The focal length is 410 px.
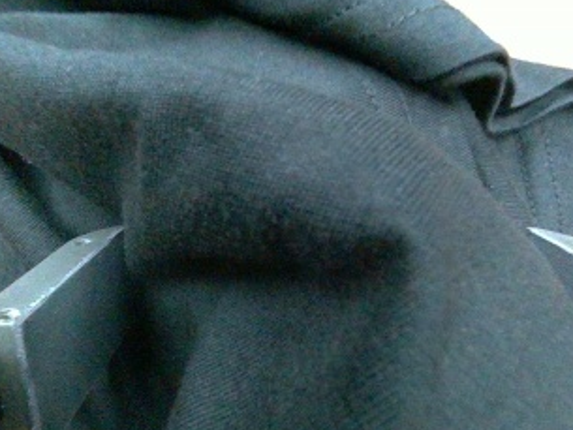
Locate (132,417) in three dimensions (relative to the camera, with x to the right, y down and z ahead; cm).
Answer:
(-3.5, 4.6, 9.1)

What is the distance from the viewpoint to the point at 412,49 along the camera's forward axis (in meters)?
0.097

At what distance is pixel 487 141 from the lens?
0.376 feet

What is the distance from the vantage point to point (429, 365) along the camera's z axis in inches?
2.12

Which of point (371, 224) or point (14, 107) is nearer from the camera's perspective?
point (371, 224)

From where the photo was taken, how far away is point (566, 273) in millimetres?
81

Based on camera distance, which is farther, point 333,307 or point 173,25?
point 173,25

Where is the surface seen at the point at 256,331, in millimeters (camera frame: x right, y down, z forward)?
(-5, 19, 67)

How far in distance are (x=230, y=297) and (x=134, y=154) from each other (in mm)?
31

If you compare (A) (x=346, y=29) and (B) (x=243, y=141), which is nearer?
(B) (x=243, y=141)

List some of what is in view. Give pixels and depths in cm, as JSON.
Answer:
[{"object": "black garment", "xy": [282, 177], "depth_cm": 6.1}]

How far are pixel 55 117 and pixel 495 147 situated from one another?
0.367 feet

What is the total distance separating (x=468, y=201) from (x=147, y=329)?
69 mm

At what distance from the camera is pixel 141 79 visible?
0.070 m

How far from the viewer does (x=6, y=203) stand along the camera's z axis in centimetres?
9.6

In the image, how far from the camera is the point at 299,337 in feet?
0.208

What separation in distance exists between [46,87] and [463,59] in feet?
0.296

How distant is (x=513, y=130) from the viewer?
0.393 ft
